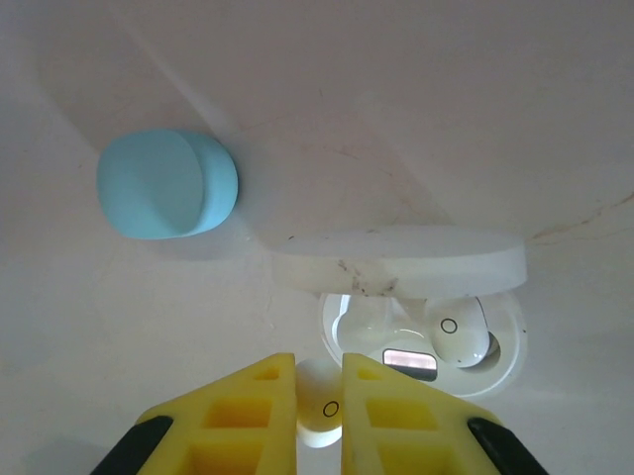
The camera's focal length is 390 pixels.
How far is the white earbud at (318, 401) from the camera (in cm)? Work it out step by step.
True size ≈ 1.9 cm
Opposite edges: (318, 359), (318, 447)
Size in the image = 447 - 359 = 88 px
Distance from the camera = focal length * true size / size in the image = 390 * 1.9 / 88 = 8.4 cm
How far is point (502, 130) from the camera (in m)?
0.108
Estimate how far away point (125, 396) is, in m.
0.211
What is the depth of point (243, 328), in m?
0.163
